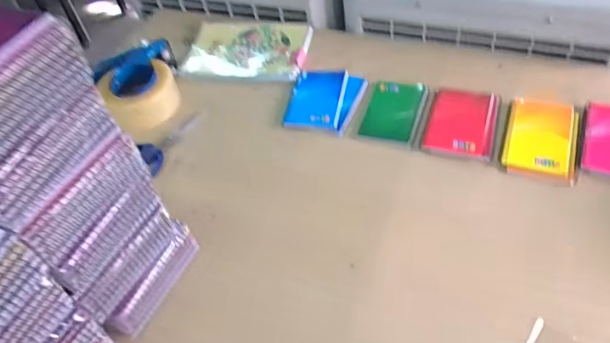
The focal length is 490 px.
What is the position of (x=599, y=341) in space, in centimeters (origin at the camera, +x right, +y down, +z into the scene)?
(30.9, 17.9, 51.0)

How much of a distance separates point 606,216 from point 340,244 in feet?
1.093

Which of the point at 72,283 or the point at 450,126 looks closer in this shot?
the point at 72,283

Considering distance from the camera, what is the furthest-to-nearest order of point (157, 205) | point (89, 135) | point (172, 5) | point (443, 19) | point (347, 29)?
point (172, 5)
point (347, 29)
point (443, 19)
point (157, 205)
point (89, 135)

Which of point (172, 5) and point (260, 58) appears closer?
point (260, 58)

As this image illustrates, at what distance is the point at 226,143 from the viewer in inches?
30.06

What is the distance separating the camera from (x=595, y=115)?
70.6cm

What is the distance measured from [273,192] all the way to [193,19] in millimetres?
550

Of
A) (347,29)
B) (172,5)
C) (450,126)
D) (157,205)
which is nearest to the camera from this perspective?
(157,205)

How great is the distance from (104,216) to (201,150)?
293 millimetres

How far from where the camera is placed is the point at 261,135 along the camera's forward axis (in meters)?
0.774

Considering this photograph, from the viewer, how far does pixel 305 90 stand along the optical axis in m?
0.826

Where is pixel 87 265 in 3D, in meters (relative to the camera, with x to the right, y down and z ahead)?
(-0.213, 0.092, 0.474)

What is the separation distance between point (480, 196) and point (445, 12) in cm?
36.6

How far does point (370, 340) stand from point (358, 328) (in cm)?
1.9

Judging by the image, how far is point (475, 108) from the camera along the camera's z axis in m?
0.739

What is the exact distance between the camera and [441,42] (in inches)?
34.99

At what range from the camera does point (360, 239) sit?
60.9 cm

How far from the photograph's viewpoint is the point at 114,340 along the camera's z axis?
54.1cm

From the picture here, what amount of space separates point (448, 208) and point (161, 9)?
824mm

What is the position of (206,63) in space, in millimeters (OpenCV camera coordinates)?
(-187, -206, 923)

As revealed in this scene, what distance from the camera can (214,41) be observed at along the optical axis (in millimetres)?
960

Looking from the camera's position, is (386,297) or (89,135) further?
(386,297)
